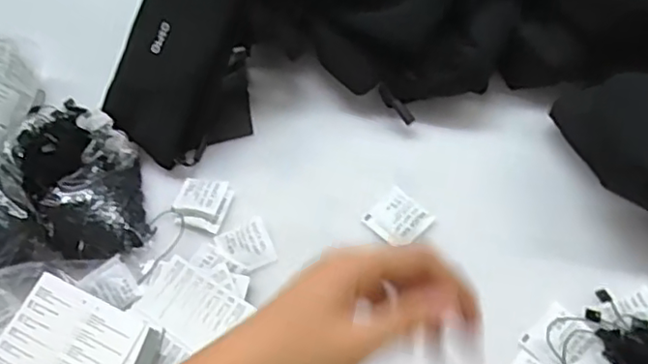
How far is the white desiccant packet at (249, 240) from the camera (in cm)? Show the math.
Opposite edges: (218, 252), (266, 228)
Actual size: about 4.2 cm
Size in pixels = sqrt((266 - 218)^2 + (252 - 228)^2) = 54 px
Focal length: about 620 px
Depth = focal length * actual size / size in pixels = 620 * 4.2 / 54 = 48.2 cm
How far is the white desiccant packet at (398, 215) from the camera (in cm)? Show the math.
Opposite edges: (377, 203), (419, 236)
Actual size: about 4.2 cm
Size in pixels = sqrt((419 - 377)^2 + (236 - 203)^2) = 53 px
Depth = focal length * actual size / size in pixels = 620 * 4.2 / 53 = 49.1 cm
